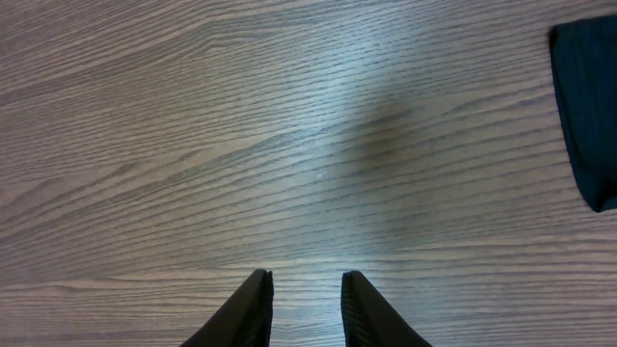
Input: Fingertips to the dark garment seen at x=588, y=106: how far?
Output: 24.9 centimetres
